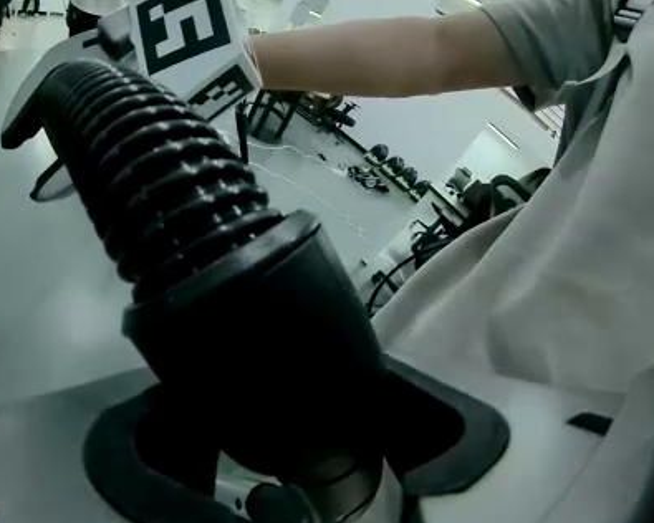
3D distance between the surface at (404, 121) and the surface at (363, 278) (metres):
3.70
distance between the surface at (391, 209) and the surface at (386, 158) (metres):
1.68
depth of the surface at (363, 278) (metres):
1.87
